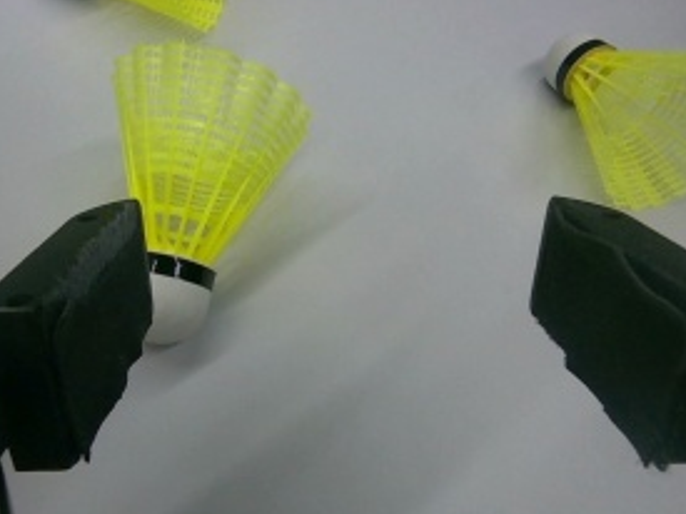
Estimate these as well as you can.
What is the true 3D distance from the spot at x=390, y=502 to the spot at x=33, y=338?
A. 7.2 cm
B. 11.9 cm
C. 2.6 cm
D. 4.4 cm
B
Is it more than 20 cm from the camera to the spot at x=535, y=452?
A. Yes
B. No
B
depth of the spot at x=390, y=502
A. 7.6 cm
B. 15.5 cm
B
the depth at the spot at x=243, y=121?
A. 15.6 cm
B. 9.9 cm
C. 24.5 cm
A
